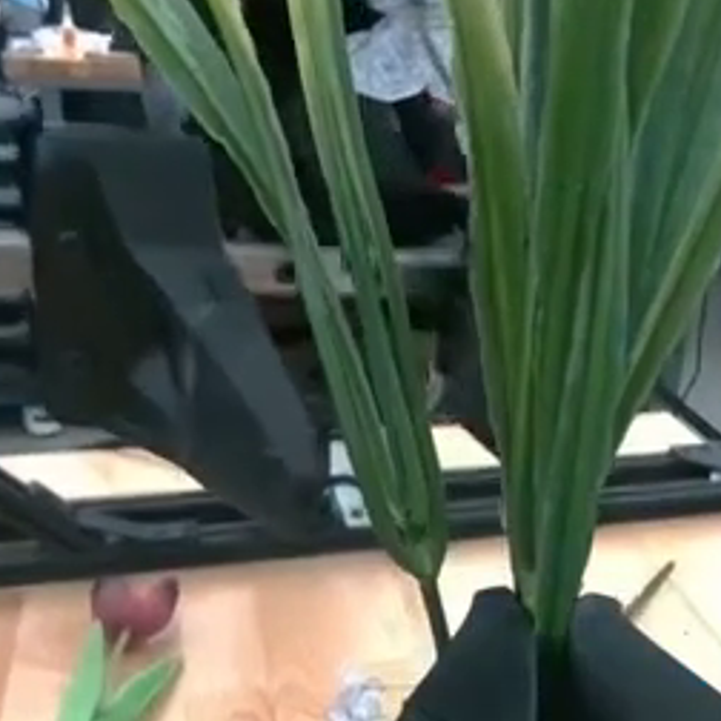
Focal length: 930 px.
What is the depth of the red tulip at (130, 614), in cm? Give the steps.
True size ≈ 4.2 cm
Edges: (95, 616), (173, 612)
Size in pixels = √((173 − 95)² + (616 − 612)²) = 78 px
Distance = focal length × true size / size in pixels = 930 × 4.2 / 78 = 50.1 cm
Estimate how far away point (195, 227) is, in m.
0.163
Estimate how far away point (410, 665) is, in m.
0.541
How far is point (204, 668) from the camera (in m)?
0.527
